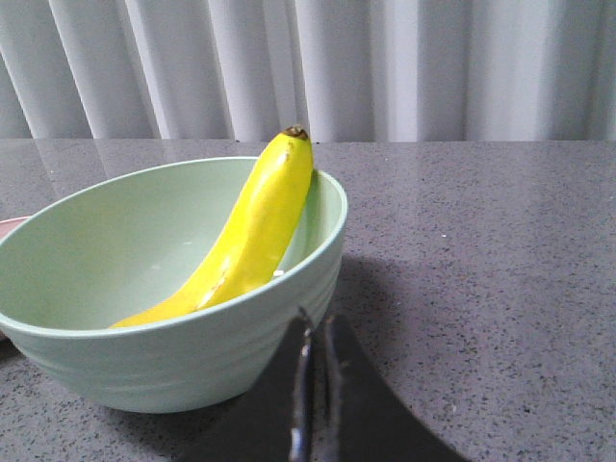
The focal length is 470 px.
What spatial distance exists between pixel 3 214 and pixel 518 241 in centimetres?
54.9

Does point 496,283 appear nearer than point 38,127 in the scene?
Yes

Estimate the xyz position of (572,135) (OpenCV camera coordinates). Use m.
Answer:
(0.319, -0.105, 0.583)

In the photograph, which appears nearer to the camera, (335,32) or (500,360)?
(500,360)

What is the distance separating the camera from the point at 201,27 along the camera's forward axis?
0.650 meters

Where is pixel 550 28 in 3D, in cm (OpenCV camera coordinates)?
(25.9, -20.9, 51.6)

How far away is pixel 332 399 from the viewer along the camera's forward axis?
78mm

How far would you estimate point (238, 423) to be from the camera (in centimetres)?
7.2

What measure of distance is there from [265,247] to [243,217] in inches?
0.92

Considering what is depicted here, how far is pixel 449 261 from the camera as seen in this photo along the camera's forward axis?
14.48 inches

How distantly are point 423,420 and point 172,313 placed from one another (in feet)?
0.484

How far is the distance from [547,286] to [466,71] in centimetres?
35.1

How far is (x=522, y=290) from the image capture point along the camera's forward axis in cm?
32.7

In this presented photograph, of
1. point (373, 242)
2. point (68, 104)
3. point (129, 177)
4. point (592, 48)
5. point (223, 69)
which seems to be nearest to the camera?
point (129, 177)

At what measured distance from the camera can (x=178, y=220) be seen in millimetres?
352

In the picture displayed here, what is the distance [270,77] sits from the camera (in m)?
0.662

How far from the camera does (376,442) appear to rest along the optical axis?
6.4 cm

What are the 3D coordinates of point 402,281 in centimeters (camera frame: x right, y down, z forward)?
(6.8, 4.5, 35.1)

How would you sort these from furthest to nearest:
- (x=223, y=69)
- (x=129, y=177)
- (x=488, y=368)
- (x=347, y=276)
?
(x=223, y=69), (x=347, y=276), (x=129, y=177), (x=488, y=368)

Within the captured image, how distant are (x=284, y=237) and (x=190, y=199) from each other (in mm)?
98

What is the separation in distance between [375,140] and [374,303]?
380 millimetres

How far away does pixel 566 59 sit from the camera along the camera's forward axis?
0.531m
